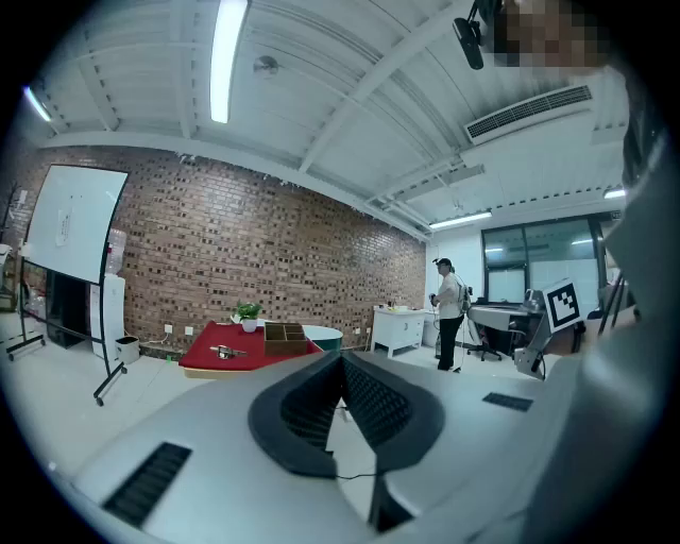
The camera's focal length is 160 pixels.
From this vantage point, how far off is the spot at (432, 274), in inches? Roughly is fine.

Looks like 188 in.

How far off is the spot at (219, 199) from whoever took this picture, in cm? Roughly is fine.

About 190 cm.

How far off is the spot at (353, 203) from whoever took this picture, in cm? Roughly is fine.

Approximately 330 cm.

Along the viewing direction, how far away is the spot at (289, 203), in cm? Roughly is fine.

Somewhere near 251 cm.

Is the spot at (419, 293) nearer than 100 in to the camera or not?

nope

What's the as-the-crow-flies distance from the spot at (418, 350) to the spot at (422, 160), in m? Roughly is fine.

Roughly 3.99 m in a straight line.

